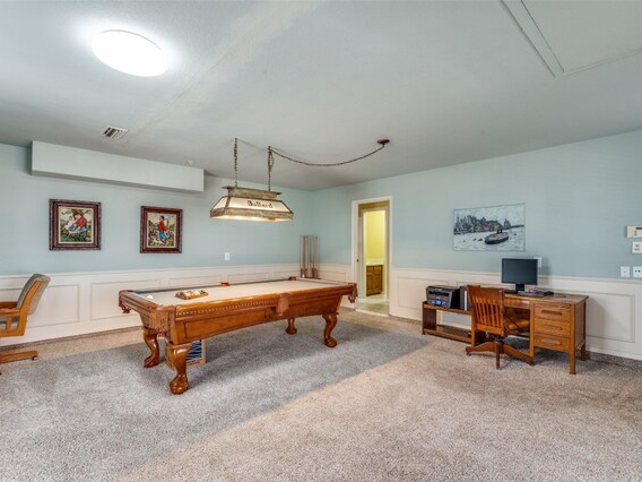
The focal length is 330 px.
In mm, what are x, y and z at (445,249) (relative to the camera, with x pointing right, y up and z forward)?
(1844, -126, 5024)

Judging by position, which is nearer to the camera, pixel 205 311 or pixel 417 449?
pixel 417 449

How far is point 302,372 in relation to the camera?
3220 millimetres

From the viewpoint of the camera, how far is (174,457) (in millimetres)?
1904

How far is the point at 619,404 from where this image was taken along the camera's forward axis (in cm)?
269

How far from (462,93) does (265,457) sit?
2.89m

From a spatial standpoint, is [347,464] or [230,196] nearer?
[347,464]

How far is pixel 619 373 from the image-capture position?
334 cm

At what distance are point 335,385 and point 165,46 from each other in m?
2.81

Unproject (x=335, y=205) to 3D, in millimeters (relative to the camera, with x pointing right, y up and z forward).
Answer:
(273, 710, 6672)

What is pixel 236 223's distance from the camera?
19.6ft

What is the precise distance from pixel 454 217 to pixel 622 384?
255 cm

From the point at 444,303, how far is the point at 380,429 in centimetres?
263

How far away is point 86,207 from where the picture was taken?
4.35m

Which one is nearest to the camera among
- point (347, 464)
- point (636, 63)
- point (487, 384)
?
point (347, 464)

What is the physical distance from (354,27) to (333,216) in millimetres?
4905

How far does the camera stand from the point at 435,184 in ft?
16.8

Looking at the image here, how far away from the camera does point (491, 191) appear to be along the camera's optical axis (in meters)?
4.59

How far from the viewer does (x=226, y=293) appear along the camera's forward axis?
3.48 meters

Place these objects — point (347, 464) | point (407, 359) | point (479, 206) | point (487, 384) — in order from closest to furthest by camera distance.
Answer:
point (347, 464) < point (487, 384) < point (407, 359) < point (479, 206)

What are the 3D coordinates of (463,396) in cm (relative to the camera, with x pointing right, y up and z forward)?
(116, -126, 276)

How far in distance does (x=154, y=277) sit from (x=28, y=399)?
2492 millimetres

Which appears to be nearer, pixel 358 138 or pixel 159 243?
pixel 358 138
